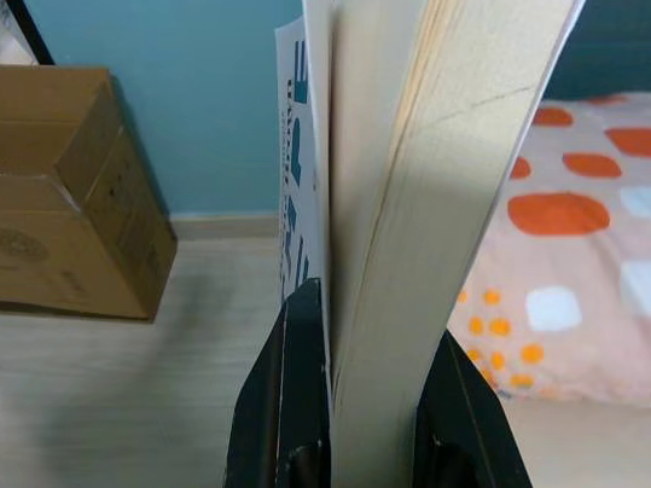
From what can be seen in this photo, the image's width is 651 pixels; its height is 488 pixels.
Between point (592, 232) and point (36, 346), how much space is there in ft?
3.019

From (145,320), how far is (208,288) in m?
0.132

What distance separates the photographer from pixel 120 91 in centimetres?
77.5

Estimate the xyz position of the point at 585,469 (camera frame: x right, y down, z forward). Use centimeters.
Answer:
(19.8, 17.1, 38.1)

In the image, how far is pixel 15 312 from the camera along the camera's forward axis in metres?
0.928

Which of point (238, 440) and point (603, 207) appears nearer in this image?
point (238, 440)

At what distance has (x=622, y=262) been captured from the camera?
367mm

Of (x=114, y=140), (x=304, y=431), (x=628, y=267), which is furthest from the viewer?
(x=114, y=140)

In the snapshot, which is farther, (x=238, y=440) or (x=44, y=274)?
(x=44, y=274)

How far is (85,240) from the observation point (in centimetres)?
73.1

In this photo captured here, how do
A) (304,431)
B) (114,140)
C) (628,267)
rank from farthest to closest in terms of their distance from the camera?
(114,140) > (628,267) > (304,431)

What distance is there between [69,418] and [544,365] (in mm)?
789

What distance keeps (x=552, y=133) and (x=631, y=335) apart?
0.205m

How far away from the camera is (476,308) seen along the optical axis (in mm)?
368

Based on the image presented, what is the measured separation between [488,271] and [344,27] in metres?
0.319

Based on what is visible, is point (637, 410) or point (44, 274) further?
point (44, 274)

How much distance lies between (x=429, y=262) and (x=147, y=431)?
885 mm

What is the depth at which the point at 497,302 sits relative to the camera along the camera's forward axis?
36.9cm

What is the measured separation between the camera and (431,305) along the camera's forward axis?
0.205ft

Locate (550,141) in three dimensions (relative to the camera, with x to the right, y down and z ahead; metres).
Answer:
(0.211, -0.096, 0.458)

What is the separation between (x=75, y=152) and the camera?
0.660 metres

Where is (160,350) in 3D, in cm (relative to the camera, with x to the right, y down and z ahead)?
(-30.3, 19.5, 89.3)

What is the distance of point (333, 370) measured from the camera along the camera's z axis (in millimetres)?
68
